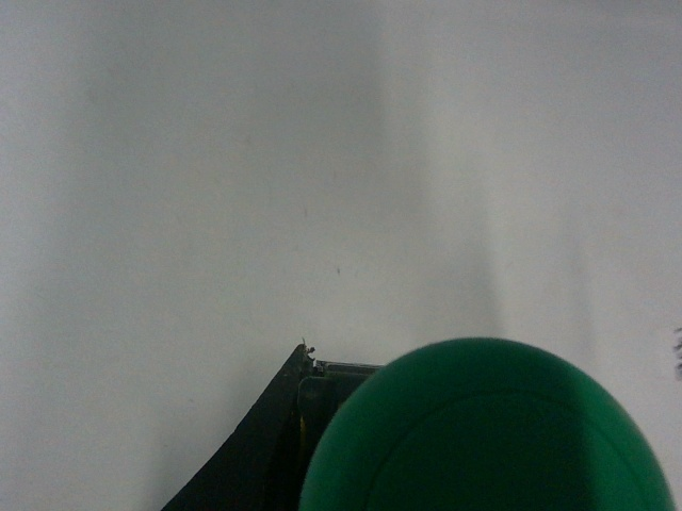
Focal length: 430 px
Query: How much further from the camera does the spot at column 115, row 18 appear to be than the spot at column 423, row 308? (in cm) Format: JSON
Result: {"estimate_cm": 2.8}
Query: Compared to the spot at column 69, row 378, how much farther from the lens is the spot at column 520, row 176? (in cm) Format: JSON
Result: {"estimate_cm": 3.8}
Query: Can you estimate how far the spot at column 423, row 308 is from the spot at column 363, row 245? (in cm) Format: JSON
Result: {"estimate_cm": 3.1}
